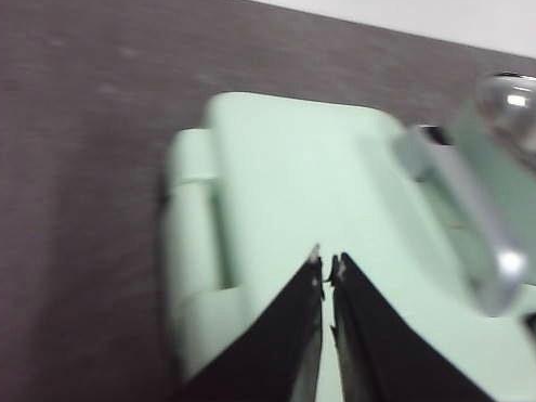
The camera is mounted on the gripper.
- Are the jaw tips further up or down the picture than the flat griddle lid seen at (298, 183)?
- The jaw tips are further down in the picture.
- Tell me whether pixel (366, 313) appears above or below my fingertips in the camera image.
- Pixel (366, 313) appears below the fingertips in the camera image.
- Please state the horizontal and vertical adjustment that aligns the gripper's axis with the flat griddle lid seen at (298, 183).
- You'd move 2.0 centimetres to the left and 5.7 centimetres down.
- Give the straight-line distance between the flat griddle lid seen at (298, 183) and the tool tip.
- Looks like 19.0 centimetres.
